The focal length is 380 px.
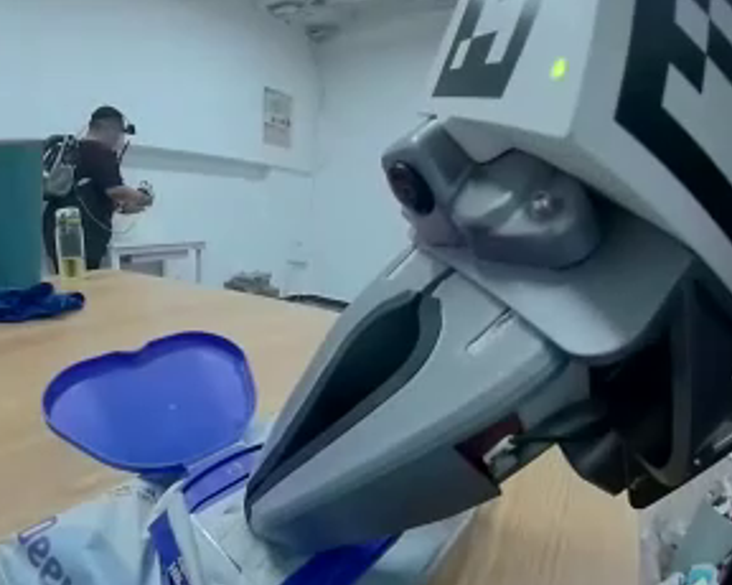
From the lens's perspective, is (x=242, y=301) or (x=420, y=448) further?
(x=242, y=301)

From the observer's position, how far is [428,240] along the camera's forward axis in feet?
0.428

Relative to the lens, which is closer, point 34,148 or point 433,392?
point 433,392

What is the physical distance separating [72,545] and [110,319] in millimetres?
455

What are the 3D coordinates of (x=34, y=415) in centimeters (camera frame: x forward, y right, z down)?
(18.4, -22.2, 7.4)

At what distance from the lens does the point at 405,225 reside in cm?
413.2

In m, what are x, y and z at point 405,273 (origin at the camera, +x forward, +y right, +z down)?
(0.139, 0.013, -0.006)

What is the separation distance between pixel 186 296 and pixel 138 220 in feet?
8.374

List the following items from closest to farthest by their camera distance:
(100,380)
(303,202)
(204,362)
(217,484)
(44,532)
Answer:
(44,532) → (217,484) → (100,380) → (204,362) → (303,202)

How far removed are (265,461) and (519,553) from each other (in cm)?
13.7

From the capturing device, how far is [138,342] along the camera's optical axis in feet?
1.210

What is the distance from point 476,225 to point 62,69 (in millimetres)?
3073

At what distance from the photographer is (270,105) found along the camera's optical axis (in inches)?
149.47

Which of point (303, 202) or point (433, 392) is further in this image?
point (303, 202)

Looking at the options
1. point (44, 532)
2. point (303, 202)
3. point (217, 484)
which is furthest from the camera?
point (303, 202)

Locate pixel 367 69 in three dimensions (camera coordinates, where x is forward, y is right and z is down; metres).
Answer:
(4.194, 0.147, -2.339)

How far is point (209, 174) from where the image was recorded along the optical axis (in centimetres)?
328.2

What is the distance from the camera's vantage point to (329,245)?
4495 mm

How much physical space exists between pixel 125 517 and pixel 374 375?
102 mm

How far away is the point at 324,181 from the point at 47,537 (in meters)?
4.601

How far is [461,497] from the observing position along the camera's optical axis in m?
0.089

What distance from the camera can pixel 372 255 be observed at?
14.059ft

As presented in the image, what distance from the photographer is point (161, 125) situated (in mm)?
2754
